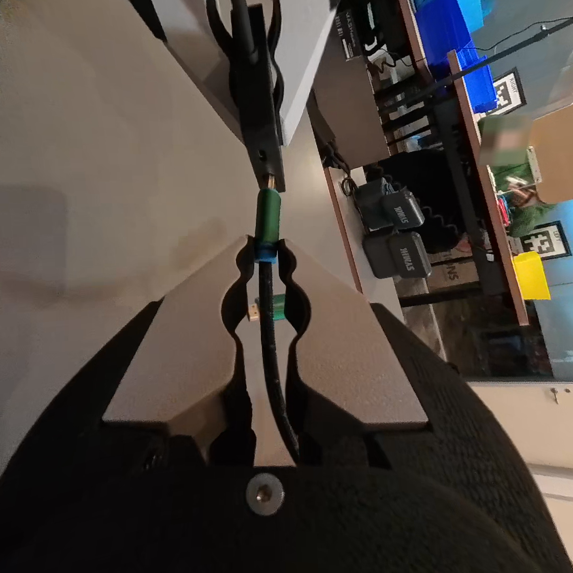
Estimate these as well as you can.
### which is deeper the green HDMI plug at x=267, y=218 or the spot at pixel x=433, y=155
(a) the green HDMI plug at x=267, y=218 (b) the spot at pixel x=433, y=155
b

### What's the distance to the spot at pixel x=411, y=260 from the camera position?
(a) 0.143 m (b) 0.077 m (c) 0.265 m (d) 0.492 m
d

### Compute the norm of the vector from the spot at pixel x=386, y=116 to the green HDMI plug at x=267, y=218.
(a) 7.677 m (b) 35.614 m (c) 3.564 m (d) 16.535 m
c

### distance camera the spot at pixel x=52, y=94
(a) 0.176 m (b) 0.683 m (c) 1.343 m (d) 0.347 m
a

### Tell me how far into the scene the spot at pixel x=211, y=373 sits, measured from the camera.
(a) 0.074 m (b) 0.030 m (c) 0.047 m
a

